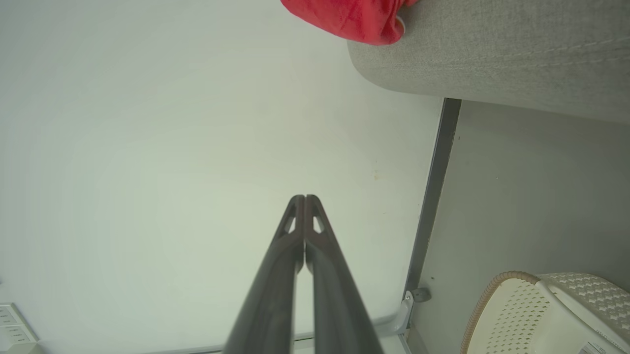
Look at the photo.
[request] Which one's nearer, the surface at 380,34 or the surface at 258,193?
[reply] the surface at 380,34
[request] how far apart the surface at 258,193 and the surface at 238,253
[reply] 8.3 inches
[request] What's the distance to the surface at 127,205 from the camera position?
[reply] 23.1 inches
[request] Would the surface at 238,253 be more than 69 inches from the camera in this shot?
[reply] no
[request] how far away is the surface at 53,197 from the camera in this shot
[reply] 21.3 inches
[request] how far away is the surface at 96,234 from the camera in this shot
[reply] 23.8 inches
[request] Distance of the surface at 240,206 from the lens?
[reply] 25.6 inches
[request] Give the 3D distance separating the surface at 127,205 and the surface at 240,206.
[reply] 10.9 inches
